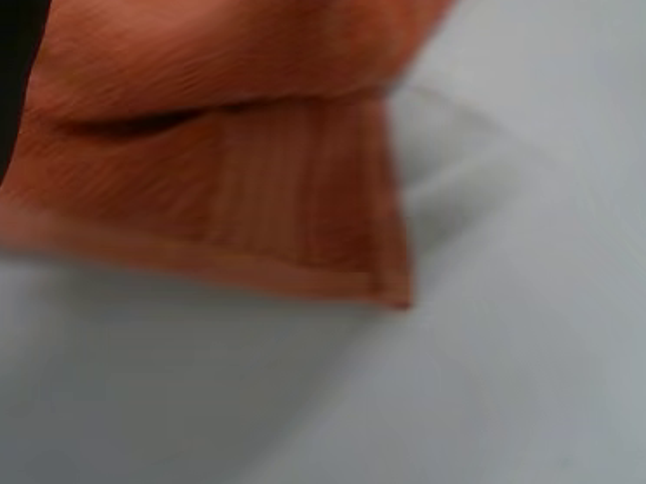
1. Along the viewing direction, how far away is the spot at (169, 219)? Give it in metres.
0.201 m.
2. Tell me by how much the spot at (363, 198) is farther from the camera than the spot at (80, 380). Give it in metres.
0.066 m.
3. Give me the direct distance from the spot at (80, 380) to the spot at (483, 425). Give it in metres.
0.120 m.
